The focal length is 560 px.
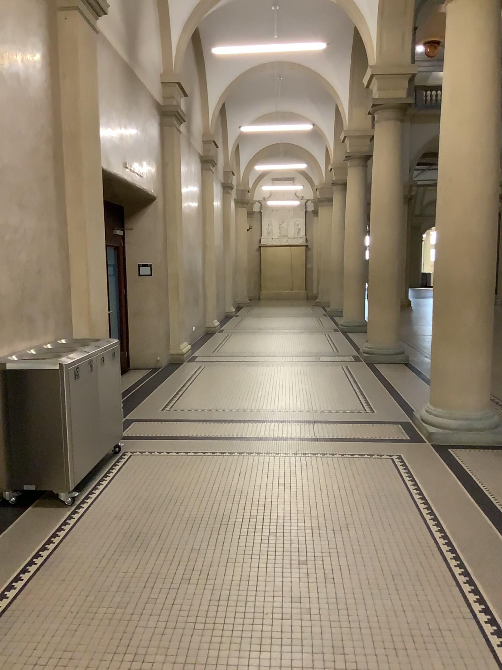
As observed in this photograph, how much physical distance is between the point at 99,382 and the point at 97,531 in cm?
139

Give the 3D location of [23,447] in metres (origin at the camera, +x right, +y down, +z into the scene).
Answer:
(-1.56, 0.83, 3.84)

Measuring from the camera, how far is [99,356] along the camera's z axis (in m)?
4.47

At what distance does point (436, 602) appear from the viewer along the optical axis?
266 cm

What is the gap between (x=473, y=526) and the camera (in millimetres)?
3387

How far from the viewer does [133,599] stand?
2.71m

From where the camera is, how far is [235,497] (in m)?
3.88

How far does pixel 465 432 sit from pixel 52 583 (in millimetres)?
3552

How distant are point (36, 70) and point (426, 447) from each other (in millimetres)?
4453

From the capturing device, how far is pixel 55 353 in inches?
167

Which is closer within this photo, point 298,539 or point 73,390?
point 298,539

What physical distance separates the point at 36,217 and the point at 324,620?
141 inches

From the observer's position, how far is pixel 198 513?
3645mm

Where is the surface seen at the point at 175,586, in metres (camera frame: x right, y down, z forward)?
(-0.38, 1.31, 2.82)

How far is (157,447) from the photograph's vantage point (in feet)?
16.3

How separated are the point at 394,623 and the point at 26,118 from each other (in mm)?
4166

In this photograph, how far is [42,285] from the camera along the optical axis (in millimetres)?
4586

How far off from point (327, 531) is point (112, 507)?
1.44 metres

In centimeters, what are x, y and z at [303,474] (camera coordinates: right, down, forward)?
(41, 113, 430)
